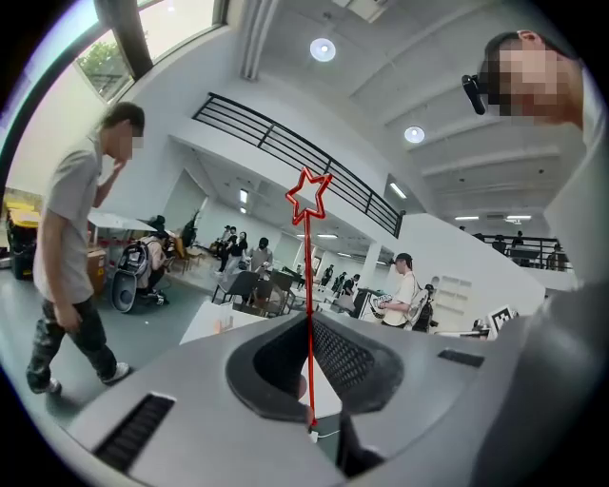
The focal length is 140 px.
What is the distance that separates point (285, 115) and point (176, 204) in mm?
3722

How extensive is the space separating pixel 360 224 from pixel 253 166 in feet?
8.761

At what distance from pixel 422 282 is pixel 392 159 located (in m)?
3.901

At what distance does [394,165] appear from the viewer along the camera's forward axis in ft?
13.308

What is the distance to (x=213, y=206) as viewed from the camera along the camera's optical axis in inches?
195.87

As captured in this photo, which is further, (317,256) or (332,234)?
(317,256)

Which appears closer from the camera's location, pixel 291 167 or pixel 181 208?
pixel 291 167

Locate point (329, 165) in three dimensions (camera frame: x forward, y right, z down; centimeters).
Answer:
(315.2, 55.0, -184.4)

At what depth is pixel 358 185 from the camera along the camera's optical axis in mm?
3602

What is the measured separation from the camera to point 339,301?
288.3 centimetres

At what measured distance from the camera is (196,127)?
71.61 inches

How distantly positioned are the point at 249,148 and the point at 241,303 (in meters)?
2.979

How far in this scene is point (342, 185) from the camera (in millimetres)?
3399

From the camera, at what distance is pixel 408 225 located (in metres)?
3.928

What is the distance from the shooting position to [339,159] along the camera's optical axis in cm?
340.3

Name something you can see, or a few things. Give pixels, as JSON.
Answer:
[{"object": "thin red star stick", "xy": [306, 277]}]

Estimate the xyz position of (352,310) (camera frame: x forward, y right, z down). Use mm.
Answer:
(2745, 954, 1417)

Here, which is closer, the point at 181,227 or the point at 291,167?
the point at 291,167
